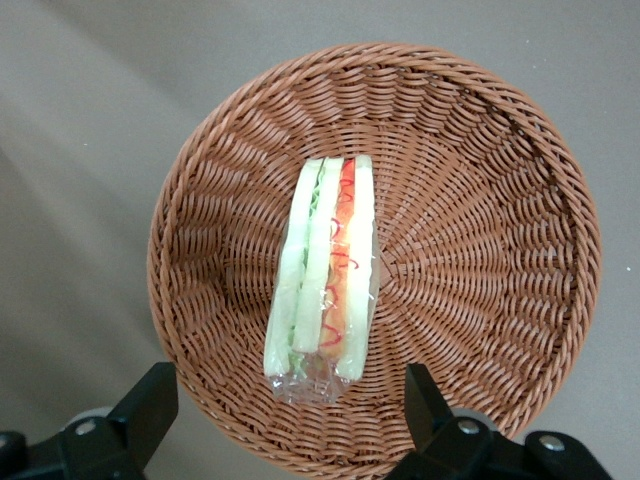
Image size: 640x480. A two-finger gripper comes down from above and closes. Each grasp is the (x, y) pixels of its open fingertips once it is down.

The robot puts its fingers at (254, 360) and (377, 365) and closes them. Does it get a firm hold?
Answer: Yes

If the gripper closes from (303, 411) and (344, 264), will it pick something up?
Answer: No

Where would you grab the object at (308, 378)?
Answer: [[258, 303], [388, 308]]

